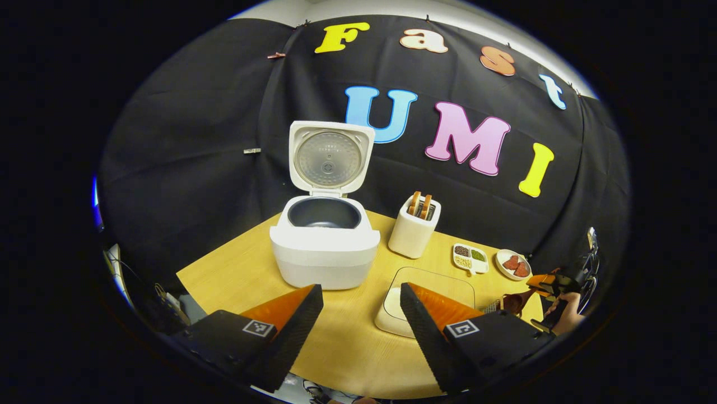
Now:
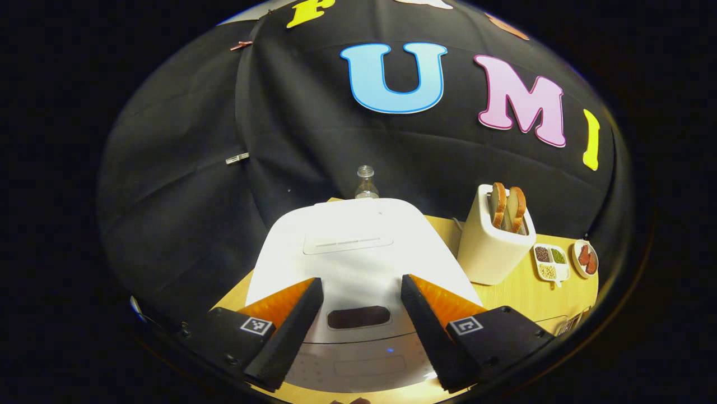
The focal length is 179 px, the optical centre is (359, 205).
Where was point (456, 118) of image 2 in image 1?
[410, 149]
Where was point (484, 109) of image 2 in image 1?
[431, 145]
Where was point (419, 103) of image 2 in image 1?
[386, 137]
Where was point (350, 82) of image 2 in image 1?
[346, 114]
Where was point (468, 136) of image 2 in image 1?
[416, 163]
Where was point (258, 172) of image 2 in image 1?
[264, 165]
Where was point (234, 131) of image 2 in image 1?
[255, 128]
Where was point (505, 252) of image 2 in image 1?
[414, 230]
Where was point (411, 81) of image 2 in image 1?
[385, 120]
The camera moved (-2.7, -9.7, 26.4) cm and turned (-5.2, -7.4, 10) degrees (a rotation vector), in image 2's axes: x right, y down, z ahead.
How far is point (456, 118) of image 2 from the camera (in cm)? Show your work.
Match in image 1: (410, 149)
Lens distortion: too large to triangulate
Depth by eye: about 39.6 cm
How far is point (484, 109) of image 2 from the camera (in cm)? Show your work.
Match in image 1: (431, 145)
Lens distortion: too large to triangulate
Depth by eye: about 34.2 cm
